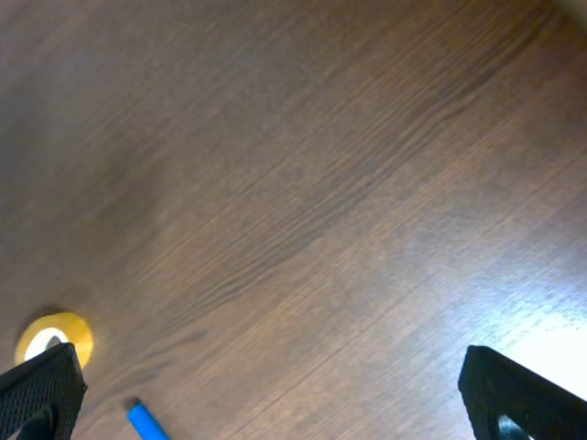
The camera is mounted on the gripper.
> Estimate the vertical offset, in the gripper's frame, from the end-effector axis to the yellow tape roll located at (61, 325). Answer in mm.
down 133
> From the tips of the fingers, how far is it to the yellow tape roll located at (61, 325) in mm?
275
